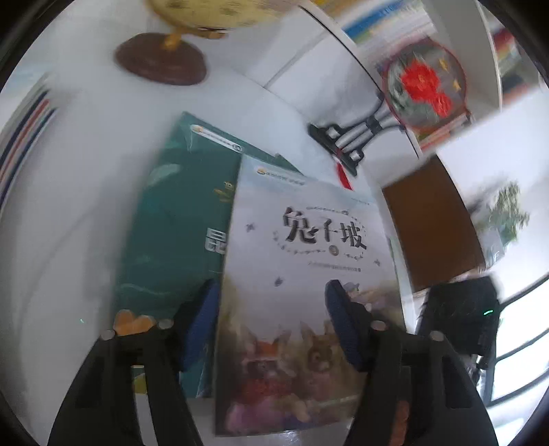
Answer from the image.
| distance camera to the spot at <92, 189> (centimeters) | 9.8 |
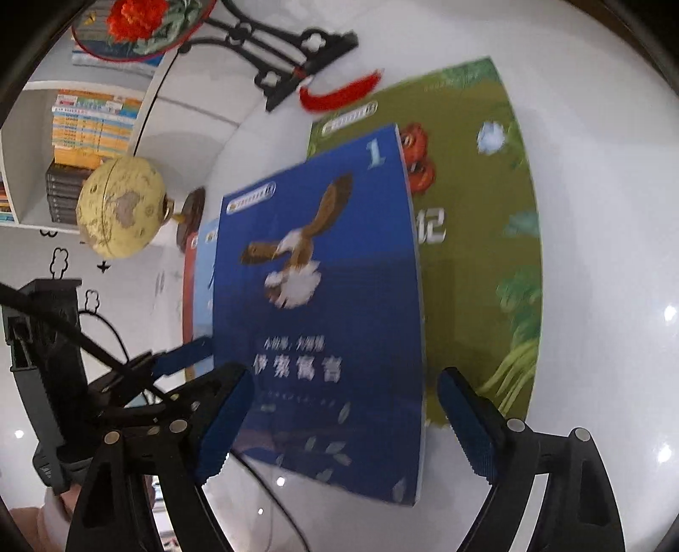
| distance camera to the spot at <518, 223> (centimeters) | 9.5 |
